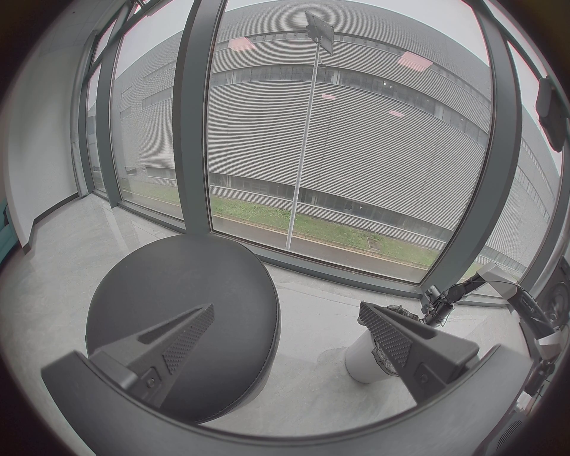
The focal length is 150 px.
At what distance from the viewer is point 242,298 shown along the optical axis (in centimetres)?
18.8

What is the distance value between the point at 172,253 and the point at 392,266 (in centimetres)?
92.8

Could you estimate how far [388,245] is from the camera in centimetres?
67.4

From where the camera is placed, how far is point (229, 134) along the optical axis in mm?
599

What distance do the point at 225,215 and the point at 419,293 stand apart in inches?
47.33

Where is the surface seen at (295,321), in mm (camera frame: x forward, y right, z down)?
(572, 40, 375)

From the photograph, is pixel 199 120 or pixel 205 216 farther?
pixel 205 216

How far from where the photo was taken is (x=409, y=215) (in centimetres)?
57.8

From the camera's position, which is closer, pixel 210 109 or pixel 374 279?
pixel 210 109

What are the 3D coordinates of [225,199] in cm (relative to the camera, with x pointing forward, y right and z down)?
(77.2, -31.6, -15.1)

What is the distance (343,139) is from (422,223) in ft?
1.717

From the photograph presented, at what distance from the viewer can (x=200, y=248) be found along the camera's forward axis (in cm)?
24.2

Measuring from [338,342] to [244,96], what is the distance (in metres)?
1.066

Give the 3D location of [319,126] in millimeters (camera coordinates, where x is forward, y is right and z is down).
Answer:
(508, 125, -384)

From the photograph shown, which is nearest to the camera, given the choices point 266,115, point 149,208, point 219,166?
point 266,115

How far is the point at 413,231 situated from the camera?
606mm

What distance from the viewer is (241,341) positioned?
147mm

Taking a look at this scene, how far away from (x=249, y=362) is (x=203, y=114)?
2.806 ft

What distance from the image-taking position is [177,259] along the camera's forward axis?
0.711ft

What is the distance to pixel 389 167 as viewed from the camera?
511 mm

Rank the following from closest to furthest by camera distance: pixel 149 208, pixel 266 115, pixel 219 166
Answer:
pixel 266 115, pixel 219 166, pixel 149 208

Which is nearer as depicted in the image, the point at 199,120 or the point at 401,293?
the point at 199,120

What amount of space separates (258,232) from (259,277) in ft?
2.006
